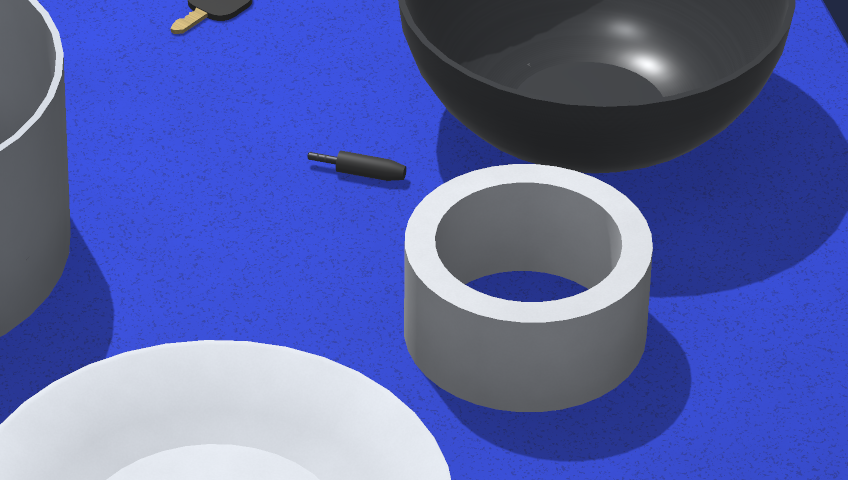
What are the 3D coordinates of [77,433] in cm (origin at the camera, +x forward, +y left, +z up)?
(130.8, 13.6, -7.6)

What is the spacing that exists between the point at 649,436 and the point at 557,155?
0.145m

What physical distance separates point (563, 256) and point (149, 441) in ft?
0.657

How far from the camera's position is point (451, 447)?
1.323 m

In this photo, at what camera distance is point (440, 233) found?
1.362 m

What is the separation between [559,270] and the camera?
4.603ft

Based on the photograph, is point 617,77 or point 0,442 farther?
point 617,77

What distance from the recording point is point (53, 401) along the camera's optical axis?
4.299ft

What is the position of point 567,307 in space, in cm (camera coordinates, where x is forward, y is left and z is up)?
(131.6, -5.7, -2.7)

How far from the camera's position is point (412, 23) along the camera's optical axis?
142.2 cm

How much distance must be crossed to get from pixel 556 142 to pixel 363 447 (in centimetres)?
17.5

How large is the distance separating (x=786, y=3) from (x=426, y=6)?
161 mm

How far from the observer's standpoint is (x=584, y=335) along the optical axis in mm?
1319

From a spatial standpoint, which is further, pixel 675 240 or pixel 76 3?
pixel 76 3

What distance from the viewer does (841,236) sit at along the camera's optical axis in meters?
1.427

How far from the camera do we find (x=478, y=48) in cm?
150.3

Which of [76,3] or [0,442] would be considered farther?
[76,3]
